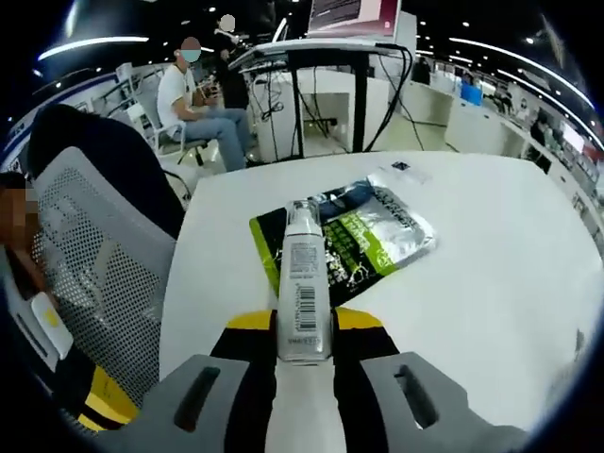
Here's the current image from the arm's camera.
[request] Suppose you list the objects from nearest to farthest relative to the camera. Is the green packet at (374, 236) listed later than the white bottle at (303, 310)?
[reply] Yes.
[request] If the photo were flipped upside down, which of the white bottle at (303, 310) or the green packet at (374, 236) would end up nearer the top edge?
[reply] The white bottle.
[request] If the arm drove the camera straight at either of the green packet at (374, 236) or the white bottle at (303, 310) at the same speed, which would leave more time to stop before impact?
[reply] The green packet.
